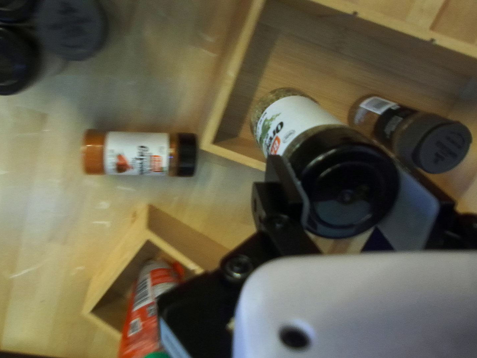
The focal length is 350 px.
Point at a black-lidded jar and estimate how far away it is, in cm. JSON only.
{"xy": [9, 62], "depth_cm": 22.4}
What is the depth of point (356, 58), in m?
0.35
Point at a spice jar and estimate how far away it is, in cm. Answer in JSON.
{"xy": [428, 139], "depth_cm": 26.7}
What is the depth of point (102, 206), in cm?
39.1
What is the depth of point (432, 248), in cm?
12.4
